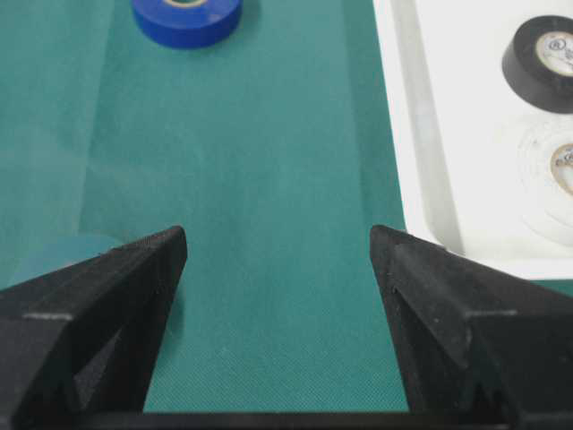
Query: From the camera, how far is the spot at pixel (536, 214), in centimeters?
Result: 32.1cm
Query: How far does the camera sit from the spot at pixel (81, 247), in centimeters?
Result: 29.9cm
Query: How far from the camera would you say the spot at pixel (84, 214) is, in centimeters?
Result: 32.1cm
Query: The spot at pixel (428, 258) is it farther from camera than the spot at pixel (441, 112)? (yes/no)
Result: No
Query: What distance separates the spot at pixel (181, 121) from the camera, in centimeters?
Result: 35.4cm
